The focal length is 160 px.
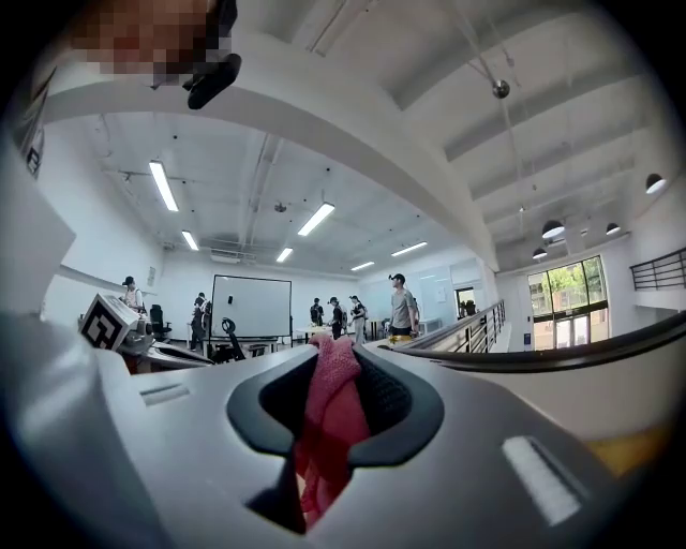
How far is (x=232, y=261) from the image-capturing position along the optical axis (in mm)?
4839

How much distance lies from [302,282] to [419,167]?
530.9 centimetres

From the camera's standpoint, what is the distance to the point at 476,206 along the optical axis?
347.6 cm

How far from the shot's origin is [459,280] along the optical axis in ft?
15.323

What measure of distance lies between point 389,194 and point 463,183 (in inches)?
72.72

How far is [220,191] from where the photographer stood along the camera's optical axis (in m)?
2.701

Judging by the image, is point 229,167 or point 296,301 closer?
point 229,167

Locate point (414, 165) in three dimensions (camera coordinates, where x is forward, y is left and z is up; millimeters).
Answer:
(1217, -641, 909)

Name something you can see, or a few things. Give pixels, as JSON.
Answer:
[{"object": "cloth", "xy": [327, 413]}]

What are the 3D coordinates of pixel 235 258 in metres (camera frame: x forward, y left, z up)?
(4.807, 3.538, 0.315)

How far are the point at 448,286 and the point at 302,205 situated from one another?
4971mm

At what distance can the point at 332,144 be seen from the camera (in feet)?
2.758

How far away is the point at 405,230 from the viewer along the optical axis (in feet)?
16.690

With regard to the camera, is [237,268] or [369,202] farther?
[237,268]

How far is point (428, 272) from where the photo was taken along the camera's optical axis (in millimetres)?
5260

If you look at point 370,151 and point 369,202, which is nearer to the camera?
point 370,151

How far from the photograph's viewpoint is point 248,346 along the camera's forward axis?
2.106 m

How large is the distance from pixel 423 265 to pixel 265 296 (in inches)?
203.34
